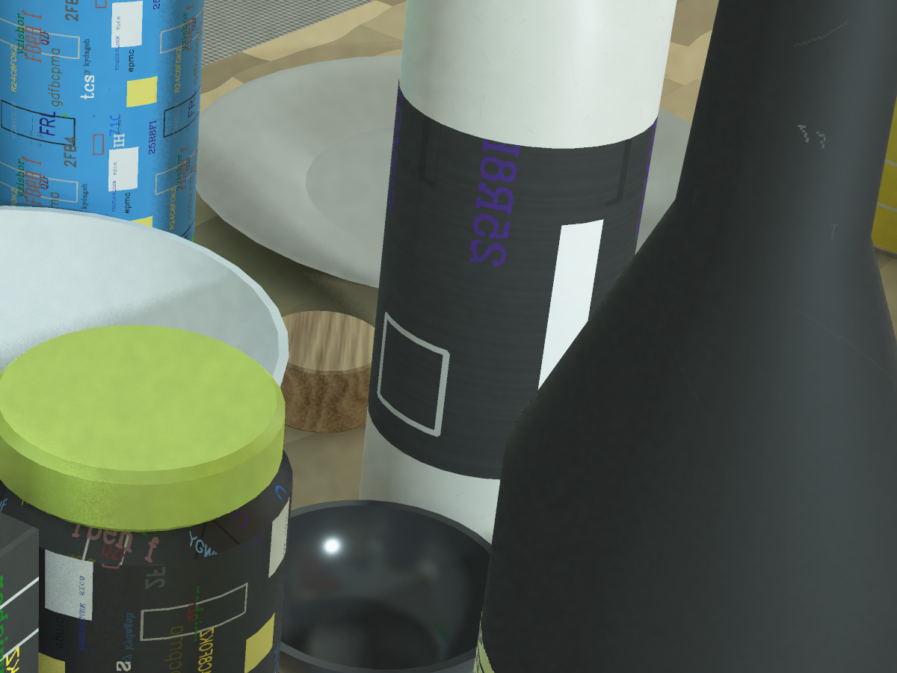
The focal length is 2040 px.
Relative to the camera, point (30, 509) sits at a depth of 42.2 cm.
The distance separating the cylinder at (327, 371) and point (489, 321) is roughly 11.5 cm.
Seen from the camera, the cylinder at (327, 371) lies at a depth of 68.9 cm.
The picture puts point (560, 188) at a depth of 56.8 cm.
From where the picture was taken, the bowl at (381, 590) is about 61.6 cm away.
